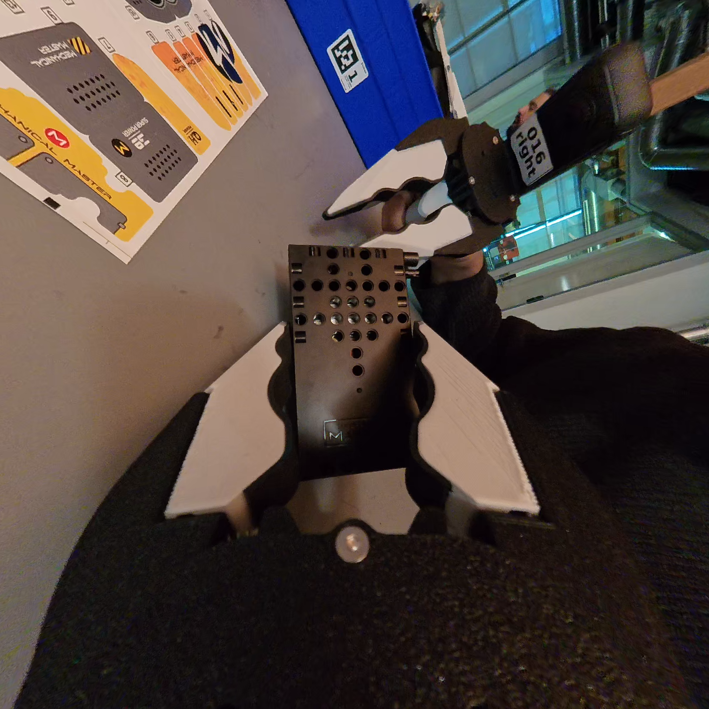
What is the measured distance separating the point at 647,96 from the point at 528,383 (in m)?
0.243

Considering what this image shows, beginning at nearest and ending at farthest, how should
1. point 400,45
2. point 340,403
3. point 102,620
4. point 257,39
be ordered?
point 102,620, point 340,403, point 257,39, point 400,45

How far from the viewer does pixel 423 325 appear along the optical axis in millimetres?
128

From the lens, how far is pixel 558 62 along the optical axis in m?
4.448

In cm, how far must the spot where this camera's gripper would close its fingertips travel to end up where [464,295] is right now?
23.5

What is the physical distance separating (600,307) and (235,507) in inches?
136.01

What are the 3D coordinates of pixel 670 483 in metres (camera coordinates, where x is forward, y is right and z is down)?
(0.213, 0.226, 0.092)

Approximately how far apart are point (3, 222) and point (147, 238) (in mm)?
36

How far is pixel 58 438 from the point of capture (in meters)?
0.075

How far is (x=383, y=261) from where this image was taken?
0.480 feet

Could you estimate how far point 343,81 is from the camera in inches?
12.98

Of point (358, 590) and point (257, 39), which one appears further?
point (257, 39)

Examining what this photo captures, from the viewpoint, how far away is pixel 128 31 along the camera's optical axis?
125mm

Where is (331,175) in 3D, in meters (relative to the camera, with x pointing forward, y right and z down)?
(0.279, -0.022, -0.168)

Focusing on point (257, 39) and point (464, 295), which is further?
point (464, 295)

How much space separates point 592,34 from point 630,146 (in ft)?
6.723

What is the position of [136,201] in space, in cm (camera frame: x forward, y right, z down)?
(10.9, -8.0, -5.6)

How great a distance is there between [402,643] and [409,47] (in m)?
0.436

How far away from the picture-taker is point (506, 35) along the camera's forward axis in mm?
4755

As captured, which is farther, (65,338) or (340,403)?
(340,403)

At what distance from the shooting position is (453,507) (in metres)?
0.066

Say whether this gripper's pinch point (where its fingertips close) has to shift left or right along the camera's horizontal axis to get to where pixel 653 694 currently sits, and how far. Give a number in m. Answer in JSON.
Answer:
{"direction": "right", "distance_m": 0.040}

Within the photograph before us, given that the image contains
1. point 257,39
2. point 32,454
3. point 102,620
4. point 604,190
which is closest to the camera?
point 102,620

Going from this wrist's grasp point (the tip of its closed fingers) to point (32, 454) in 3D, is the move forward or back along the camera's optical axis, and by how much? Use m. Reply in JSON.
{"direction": "back", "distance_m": 0.082}

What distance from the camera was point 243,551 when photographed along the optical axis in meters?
0.051

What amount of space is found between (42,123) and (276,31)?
270 millimetres

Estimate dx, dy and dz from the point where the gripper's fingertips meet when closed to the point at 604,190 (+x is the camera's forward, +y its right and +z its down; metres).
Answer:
(3.982, 3.473, -2.267)
